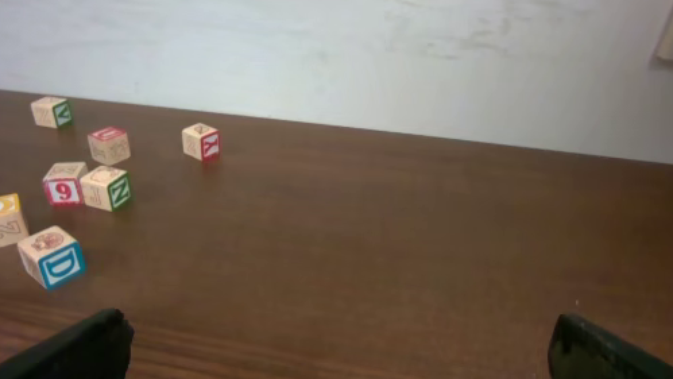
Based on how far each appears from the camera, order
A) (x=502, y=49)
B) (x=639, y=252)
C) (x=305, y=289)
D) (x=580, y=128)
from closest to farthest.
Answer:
(x=305, y=289) → (x=639, y=252) → (x=502, y=49) → (x=580, y=128)

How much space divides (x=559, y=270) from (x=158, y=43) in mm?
562

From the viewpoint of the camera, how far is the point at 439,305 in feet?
1.124

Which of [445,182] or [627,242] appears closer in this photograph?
[627,242]

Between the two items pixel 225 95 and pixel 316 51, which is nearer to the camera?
pixel 316 51

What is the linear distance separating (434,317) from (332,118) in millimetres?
365

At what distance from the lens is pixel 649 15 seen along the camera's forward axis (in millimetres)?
508

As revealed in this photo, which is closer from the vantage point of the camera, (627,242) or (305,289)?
(305,289)

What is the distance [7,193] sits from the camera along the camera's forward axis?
1.403 feet

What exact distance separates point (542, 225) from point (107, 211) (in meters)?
0.431

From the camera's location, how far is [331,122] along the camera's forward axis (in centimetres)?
63.0

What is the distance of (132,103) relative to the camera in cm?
65.0

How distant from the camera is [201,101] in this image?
0.636 m

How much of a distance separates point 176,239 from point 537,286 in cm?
31.3

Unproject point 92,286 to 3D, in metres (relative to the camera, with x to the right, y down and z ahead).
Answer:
(-0.184, 0.073, 0.331)

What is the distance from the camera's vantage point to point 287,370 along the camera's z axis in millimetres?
285

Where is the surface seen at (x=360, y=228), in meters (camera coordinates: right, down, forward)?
(0.023, 0.037, 0.423)

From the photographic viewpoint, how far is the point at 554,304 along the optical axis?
1.160 feet

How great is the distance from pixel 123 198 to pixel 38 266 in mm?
121

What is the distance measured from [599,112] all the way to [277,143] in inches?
17.00

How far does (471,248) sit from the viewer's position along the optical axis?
408mm

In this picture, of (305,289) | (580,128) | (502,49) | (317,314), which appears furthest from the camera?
(580,128)

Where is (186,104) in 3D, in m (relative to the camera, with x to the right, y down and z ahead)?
(-0.221, -0.126, 0.641)
